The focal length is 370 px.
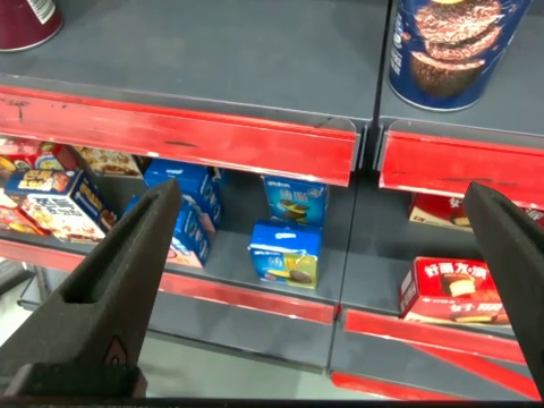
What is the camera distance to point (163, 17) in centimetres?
33.4

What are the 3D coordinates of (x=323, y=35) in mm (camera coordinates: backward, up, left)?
(-308, 141, -43)

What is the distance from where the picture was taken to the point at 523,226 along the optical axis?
0.309 ft

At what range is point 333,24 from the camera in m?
0.32

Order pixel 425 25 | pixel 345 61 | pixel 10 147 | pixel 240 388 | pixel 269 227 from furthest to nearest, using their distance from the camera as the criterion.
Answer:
pixel 240 388 > pixel 10 147 > pixel 269 227 > pixel 345 61 > pixel 425 25

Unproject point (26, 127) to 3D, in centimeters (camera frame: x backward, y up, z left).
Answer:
(-32.7, 6.5, 20.7)

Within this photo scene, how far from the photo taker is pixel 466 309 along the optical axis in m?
0.52

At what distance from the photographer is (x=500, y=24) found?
211mm

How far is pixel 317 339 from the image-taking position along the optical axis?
0.95 meters

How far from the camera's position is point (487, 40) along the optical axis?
0.711 feet

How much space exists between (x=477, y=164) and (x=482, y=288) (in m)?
0.32

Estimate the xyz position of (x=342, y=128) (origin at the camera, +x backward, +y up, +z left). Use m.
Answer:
(-0.265, 0.055, -0.051)

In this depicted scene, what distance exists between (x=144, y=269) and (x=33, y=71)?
288 mm

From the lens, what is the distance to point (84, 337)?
72 mm

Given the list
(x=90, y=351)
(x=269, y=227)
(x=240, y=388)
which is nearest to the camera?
(x=90, y=351)

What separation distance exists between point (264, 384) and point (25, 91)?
1.02 meters

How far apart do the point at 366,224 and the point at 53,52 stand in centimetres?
53.4

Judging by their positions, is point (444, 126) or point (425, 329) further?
point (425, 329)

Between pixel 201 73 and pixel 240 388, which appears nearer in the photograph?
pixel 201 73

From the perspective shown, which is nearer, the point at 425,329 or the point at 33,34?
the point at 33,34

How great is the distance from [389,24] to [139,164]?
54.7cm

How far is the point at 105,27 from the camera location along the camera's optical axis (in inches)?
13.03

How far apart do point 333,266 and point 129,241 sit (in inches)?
22.85
